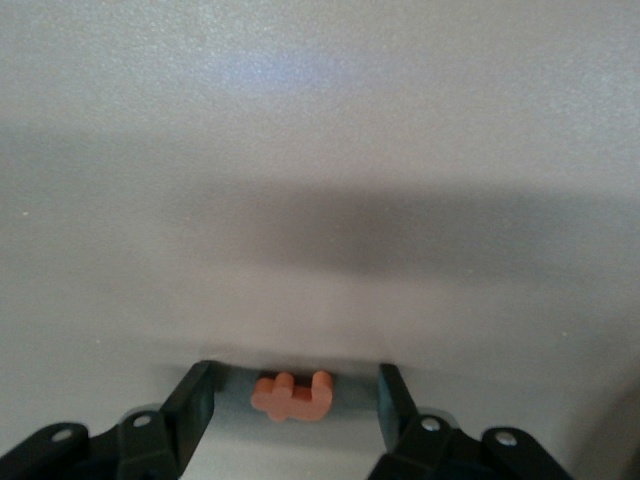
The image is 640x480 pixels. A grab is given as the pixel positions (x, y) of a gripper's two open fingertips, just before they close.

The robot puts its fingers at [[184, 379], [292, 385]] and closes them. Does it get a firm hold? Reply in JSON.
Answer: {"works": false, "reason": "finger_hits_object"}

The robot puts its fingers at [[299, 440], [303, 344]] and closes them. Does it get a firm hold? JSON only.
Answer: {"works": true}

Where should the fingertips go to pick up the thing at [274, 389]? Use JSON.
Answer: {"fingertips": [[291, 350], [297, 434]]}

